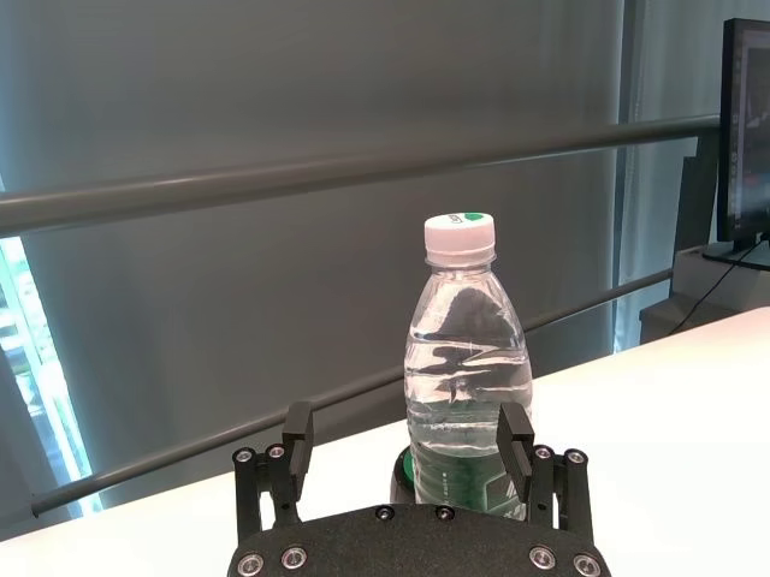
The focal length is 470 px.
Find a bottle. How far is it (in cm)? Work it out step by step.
Location: (466, 361)
Opposite edges: (404, 366), (529, 366)
Size in pixels = 529 - 404 = 125 px
Actual size ≈ 6.0 cm
Depth = focal length * actual size / size in pixels = 470 * 6.0 / 125 = 22.6 cm
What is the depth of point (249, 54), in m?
0.769
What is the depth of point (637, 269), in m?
1.399
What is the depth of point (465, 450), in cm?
22.4
